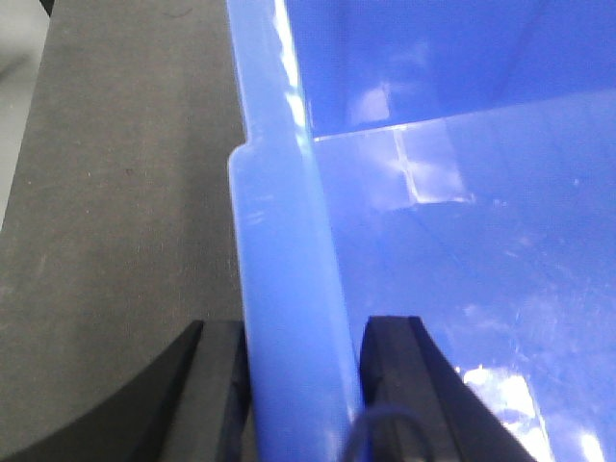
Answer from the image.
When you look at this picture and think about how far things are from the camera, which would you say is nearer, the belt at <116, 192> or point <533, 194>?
Point <533, 194>
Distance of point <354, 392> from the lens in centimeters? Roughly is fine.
9 cm
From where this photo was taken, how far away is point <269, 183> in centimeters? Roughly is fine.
11 cm
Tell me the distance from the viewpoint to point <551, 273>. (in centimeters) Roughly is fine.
26 cm
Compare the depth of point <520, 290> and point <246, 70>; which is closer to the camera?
Point <246, 70>
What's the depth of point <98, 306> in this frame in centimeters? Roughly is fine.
43 cm
